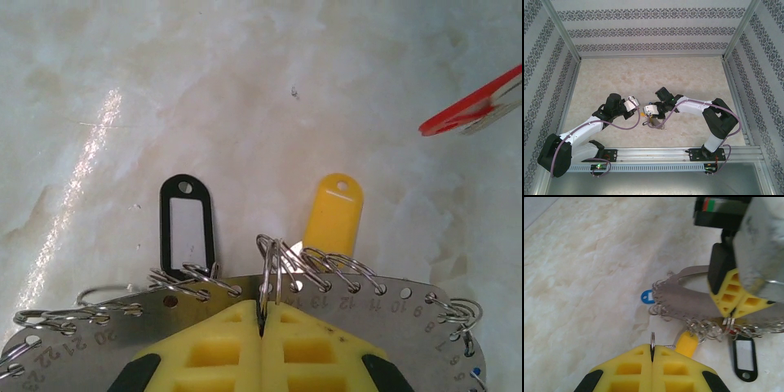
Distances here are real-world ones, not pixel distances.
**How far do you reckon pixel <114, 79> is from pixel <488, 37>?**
9 inches

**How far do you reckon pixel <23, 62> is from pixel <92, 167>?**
2 inches

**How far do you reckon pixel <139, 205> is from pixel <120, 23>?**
4 inches

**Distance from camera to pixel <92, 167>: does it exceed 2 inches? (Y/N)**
Y

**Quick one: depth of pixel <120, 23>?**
6 inches

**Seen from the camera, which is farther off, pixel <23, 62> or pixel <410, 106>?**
Pixel <410, 106>

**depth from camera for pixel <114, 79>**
6 inches

